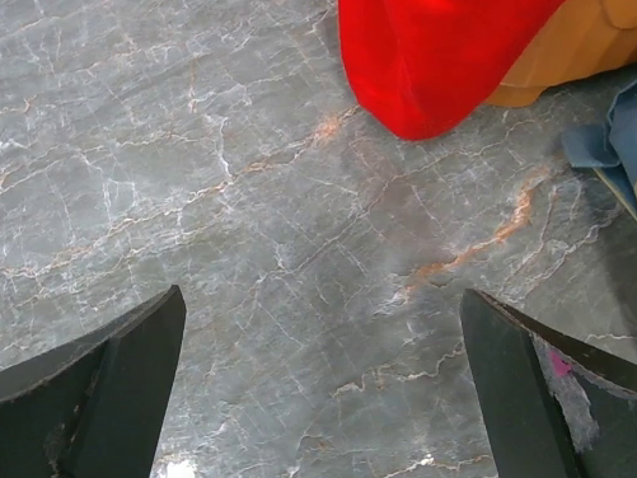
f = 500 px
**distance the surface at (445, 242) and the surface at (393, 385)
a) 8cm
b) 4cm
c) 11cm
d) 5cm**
a

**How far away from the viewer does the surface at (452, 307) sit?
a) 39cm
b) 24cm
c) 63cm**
b

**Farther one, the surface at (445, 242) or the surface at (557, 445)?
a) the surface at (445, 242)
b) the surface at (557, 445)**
a

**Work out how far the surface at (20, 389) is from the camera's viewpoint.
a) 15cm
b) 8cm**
b

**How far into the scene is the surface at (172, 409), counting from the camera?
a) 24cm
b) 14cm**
a

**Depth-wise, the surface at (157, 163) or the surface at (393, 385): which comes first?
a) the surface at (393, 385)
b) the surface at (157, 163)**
a

